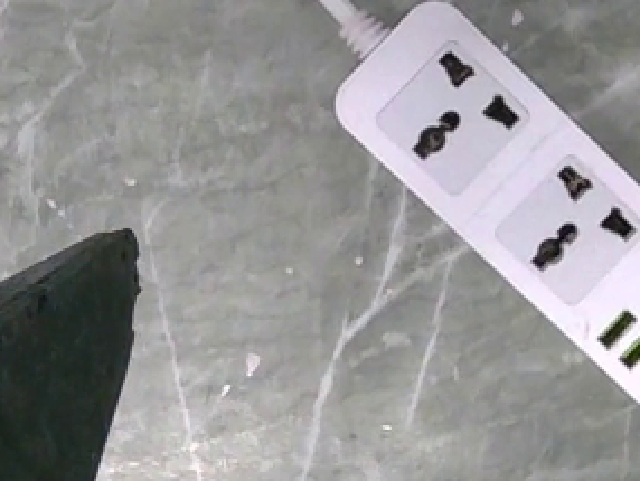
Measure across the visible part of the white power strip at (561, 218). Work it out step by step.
Actual size ≈ 4.9 cm
Edges: (505, 279), (616, 161)
Apparent size = √((616 - 505)² + (279 - 161)²) = 162 px
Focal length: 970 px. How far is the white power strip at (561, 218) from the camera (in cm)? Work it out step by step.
Distance = focal length × actual size / apparent size = 970 × 4.9 / 162 = 29.3 cm
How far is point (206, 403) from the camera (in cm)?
32.2
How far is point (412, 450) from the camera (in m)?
0.326
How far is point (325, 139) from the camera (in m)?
0.317
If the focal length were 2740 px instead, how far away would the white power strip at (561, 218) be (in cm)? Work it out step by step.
Distance = focal length × actual size / apparent size = 2740 × 4.9 / 162 = 82.9 cm
